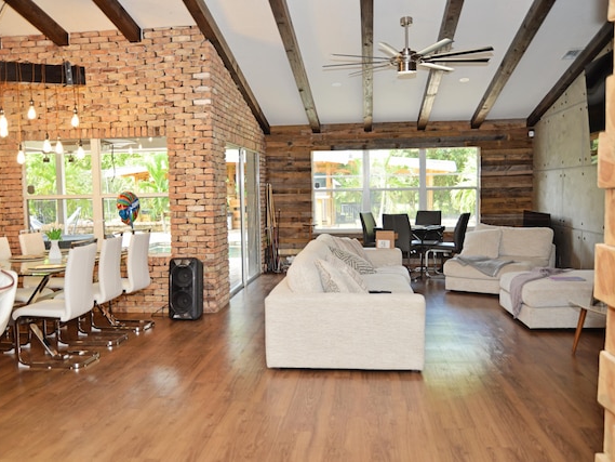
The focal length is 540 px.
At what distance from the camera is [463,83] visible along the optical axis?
797cm

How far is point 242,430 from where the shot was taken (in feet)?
10.5

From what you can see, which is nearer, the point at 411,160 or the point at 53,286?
the point at 53,286

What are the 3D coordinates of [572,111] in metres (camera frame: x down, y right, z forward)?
(-1.68, 3.73, 7.73)

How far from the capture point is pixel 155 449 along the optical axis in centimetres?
297

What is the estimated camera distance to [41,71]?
17.3ft

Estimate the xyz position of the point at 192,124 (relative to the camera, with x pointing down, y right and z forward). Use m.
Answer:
(-1.23, -1.33, 6.27)

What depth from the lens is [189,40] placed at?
20.4 feet

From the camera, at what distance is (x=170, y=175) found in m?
6.37

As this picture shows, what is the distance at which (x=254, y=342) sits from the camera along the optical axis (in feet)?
16.7

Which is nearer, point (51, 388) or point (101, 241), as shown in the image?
point (51, 388)

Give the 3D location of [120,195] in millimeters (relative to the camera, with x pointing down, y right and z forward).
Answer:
(-421, -2206, 6361)

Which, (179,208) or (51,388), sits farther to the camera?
(179,208)

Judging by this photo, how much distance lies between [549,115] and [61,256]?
293 inches

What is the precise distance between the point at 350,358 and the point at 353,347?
3.5 inches

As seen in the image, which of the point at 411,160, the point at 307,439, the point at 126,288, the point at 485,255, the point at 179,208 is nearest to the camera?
the point at 307,439

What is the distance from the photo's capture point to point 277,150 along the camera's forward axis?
9.97 metres

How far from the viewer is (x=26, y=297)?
504cm

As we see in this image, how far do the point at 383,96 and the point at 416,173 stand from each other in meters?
2.07

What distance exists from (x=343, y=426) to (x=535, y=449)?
41.4 inches

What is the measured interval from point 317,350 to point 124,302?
3.28 meters

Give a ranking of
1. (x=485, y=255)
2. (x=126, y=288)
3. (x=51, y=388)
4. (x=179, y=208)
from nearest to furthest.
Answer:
(x=51, y=388) < (x=126, y=288) < (x=179, y=208) < (x=485, y=255)

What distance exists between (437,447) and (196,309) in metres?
3.66
